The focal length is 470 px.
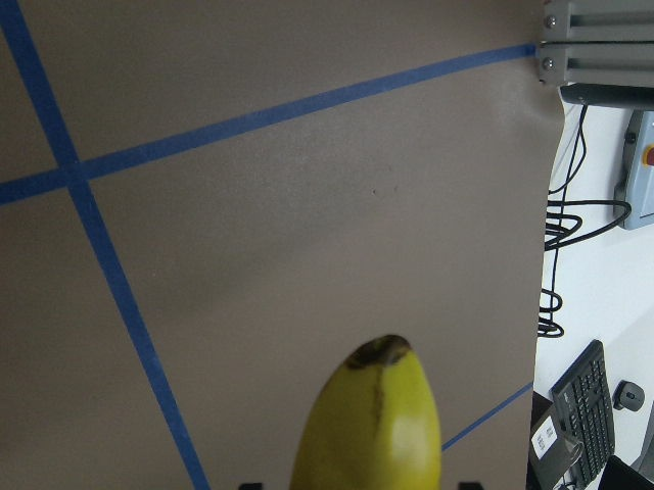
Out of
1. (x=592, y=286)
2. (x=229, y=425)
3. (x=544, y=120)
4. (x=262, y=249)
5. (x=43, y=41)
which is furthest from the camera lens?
(x=592, y=286)

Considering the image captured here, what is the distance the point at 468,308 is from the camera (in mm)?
468

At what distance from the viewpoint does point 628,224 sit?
30.42 inches

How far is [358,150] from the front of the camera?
335mm

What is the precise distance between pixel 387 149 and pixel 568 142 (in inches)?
16.70

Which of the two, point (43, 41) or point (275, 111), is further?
point (275, 111)

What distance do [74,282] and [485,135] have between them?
328 mm

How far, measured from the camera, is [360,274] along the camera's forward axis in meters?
0.374

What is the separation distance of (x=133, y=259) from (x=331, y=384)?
17.7cm

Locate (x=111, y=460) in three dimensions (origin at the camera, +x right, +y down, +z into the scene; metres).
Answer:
(-0.139, 0.138, 0.305)

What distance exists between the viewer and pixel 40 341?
0.258 metres

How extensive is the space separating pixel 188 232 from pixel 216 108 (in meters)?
0.074

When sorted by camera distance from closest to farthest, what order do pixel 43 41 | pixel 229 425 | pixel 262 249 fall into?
pixel 43 41 → pixel 262 249 → pixel 229 425

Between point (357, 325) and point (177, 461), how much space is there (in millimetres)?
167

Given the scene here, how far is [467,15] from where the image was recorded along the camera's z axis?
1.148 ft

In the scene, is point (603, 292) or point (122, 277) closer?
point (122, 277)

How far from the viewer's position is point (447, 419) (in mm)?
512

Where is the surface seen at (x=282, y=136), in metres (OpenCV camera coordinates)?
(-0.028, -0.070, 0.299)

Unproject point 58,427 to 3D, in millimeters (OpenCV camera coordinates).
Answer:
(-158, 106, 279)

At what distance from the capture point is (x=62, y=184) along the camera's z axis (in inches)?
9.46

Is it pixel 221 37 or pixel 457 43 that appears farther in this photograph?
pixel 457 43

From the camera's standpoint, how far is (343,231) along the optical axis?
0.351 metres
